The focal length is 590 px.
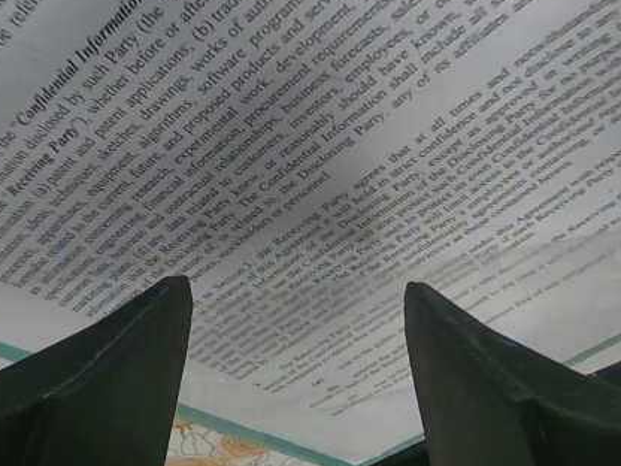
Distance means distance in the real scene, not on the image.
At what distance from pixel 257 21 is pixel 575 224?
11.8 centimetres

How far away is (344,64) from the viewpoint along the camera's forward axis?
0.126m

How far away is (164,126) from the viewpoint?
128 mm

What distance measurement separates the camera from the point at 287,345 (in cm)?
19.8

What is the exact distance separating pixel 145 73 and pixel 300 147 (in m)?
0.039

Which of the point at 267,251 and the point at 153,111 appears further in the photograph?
the point at 267,251

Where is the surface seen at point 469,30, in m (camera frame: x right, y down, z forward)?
(0.034, -0.043, 0.125)

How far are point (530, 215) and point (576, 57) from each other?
5.1cm

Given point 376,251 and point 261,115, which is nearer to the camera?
point 261,115

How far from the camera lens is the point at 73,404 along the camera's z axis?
76mm

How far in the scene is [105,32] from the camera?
0.111m

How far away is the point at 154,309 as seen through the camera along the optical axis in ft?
0.386

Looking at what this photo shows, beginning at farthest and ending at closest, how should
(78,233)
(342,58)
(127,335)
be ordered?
(78,233) > (342,58) > (127,335)

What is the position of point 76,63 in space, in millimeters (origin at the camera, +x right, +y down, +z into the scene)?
(-46, -34, 114)

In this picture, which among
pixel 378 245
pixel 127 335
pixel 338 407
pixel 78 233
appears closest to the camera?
pixel 127 335

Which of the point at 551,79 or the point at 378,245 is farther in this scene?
the point at 378,245

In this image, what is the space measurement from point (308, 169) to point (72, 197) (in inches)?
2.25

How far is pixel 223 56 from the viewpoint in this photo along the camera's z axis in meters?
0.119

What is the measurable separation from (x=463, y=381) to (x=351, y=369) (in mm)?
123

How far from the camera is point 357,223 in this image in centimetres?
16.1

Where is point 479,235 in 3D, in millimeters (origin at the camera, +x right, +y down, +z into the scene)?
(50, 1, 174)

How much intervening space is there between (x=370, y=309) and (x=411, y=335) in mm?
52

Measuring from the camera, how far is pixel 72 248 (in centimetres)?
15.0
